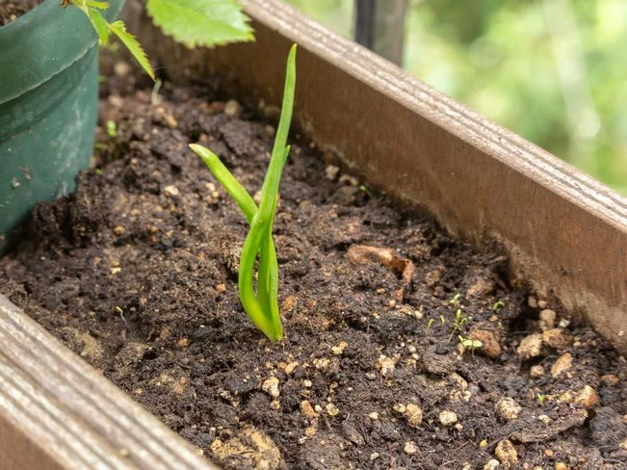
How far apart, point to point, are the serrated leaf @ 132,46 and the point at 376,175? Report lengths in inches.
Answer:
9.2 inches
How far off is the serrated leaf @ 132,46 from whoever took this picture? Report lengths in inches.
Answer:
25.0 inches
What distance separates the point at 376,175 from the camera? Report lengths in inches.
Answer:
32.7 inches
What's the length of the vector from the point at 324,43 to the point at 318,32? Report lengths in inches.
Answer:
0.4 inches
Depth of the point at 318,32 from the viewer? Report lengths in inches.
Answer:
32.8 inches
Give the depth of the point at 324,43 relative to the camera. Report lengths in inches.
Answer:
32.5 inches
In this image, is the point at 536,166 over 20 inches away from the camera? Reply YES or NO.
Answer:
YES
